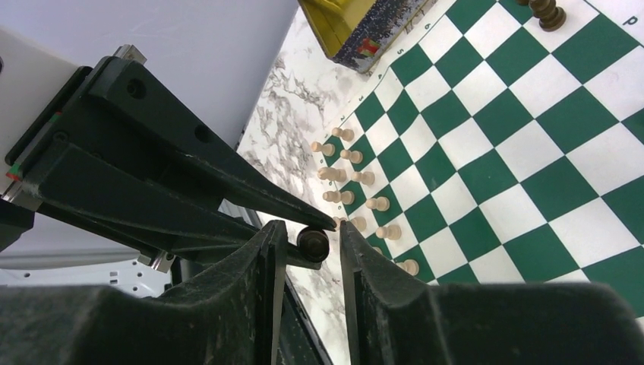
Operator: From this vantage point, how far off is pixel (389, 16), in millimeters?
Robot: It's about 351 millimeters away.
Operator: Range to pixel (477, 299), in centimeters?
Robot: It's about 3.3 centimeters away.
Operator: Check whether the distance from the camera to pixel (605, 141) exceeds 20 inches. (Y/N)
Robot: N.
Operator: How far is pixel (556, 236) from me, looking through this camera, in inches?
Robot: About 9.6 inches from the camera.
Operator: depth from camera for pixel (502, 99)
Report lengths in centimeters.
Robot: About 28.2 centimeters from the camera.
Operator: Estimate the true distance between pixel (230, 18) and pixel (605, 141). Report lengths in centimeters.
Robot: roughly 54.6 centimeters
